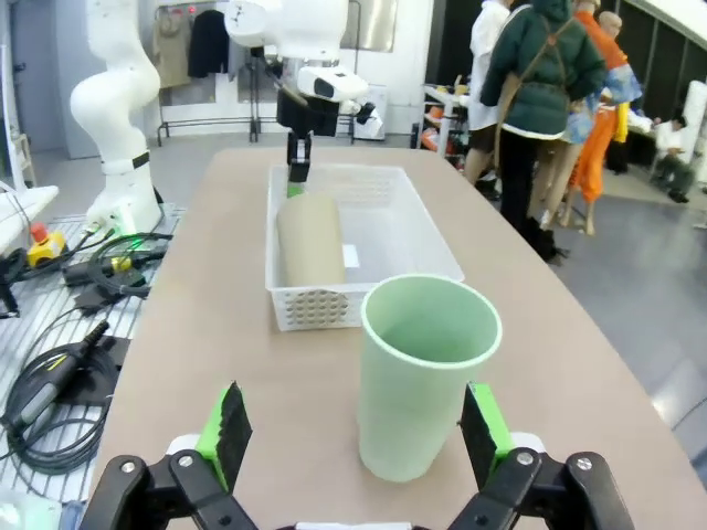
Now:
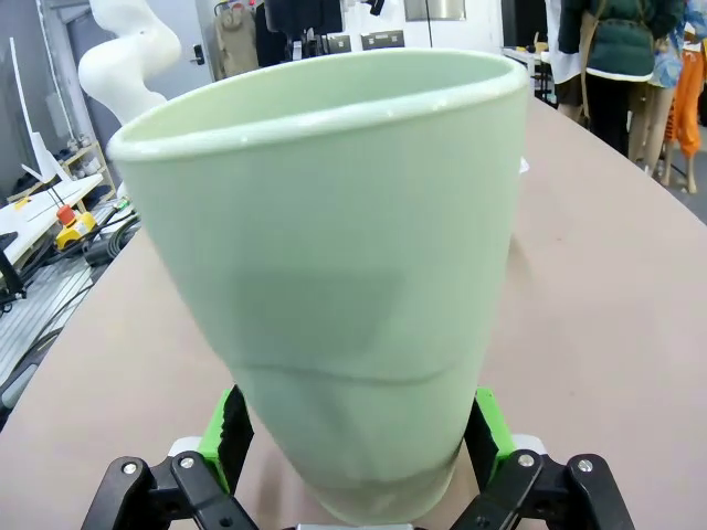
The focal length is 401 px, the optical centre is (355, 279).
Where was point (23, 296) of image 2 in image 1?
[16, 315]
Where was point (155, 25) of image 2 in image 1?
[142, 62]
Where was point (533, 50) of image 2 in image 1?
[452, 91]
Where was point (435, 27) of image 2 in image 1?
[362, 56]
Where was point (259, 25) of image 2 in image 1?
[196, 35]
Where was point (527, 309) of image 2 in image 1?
hidden
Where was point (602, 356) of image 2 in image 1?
[499, 384]
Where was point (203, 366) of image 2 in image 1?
[269, 392]
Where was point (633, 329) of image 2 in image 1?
[517, 370]
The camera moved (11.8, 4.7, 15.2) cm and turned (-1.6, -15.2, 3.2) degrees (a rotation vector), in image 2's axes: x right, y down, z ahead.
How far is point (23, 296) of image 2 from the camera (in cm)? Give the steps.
Same point in image 1: (16, 315)
Lens distortion: too large to triangulate
Depth ≈ 49.0 cm
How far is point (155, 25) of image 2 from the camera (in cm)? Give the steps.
Same point in image 1: (142, 62)
Lens distortion: too large to triangulate
Depth ≈ 62.5 cm
